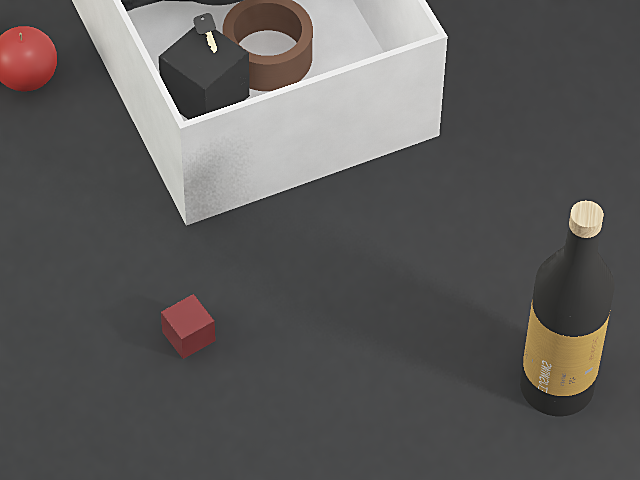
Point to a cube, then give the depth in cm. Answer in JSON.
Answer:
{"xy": [188, 326], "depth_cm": 244.2}

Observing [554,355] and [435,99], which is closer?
[554,355]

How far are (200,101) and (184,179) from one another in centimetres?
12.9

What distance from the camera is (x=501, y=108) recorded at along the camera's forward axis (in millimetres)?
2657

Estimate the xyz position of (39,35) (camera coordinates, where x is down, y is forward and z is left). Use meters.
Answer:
(-0.224, 2.631, 0.308)

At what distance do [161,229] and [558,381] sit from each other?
46.9cm

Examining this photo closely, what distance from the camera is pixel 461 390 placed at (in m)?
2.449

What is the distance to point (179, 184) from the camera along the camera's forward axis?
2521mm

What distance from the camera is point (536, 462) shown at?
2401mm

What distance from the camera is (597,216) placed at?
220.5 centimetres

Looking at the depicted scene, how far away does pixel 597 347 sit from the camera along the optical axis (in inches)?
92.39

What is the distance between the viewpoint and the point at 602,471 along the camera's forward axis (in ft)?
7.862

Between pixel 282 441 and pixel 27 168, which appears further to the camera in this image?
pixel 27 168

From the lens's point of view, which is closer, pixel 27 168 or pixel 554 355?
pixel 554 355

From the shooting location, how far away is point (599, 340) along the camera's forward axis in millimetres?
2338

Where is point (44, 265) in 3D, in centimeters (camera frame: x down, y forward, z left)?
(2.7, 253.1, 29.1)

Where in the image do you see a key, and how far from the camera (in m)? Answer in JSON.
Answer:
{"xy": [206, 28], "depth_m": 2.599}

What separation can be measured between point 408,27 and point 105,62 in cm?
34.9

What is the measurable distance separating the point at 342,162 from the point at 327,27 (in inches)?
7.84
